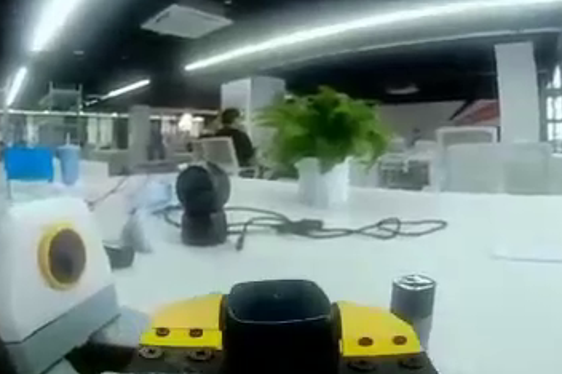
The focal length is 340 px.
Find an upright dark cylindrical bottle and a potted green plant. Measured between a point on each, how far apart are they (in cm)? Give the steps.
Upright dark cylindrical bottle: pixel (412, 307), depth ≈ 18.5 cm
Potted green plant: pixel (321, 131), depth ≈ 83.2 cm
Difference across the image ≈ 12.4 cm
Depth difference = 83.2 − 18.5 = 64.7 cm
Distance = √(difference across the image² + depth difference²) = √(12.4² + 64.7²) = 65.9 cm
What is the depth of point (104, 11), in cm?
344.7
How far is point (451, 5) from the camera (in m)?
3.325
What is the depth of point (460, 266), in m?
0.400
